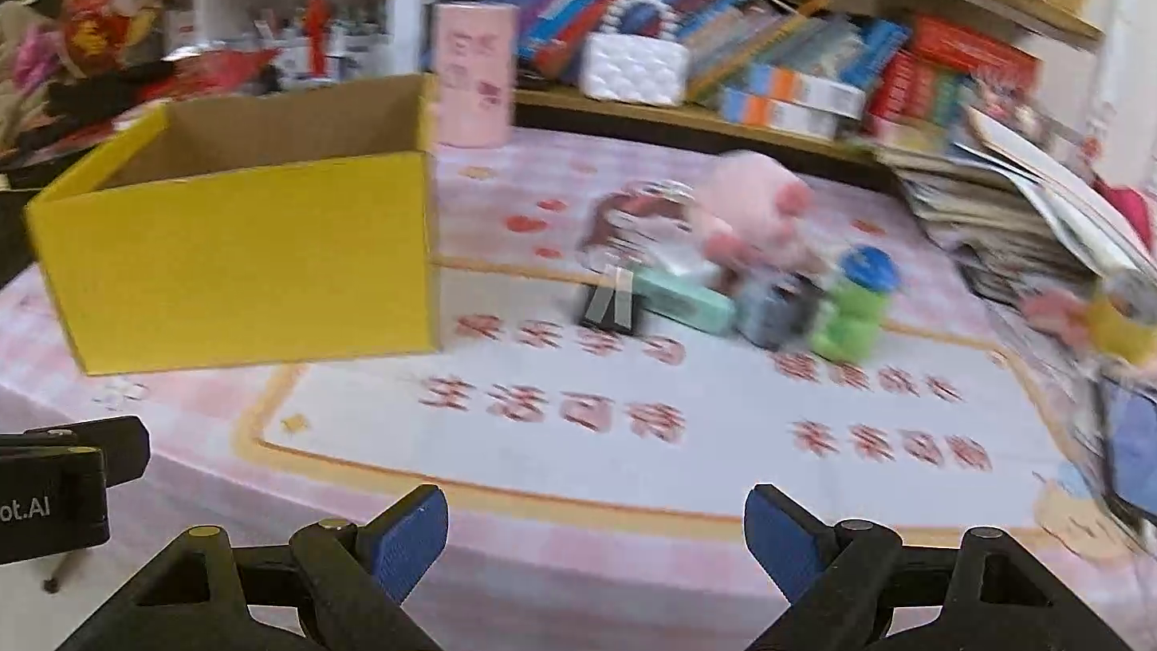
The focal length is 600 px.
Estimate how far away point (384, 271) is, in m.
0.29
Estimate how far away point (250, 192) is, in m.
0.24
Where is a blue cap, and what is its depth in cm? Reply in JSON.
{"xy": [863, 266], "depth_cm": 33.1}
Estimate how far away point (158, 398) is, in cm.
27.0
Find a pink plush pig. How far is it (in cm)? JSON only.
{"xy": [744, 216], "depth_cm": 36.8}
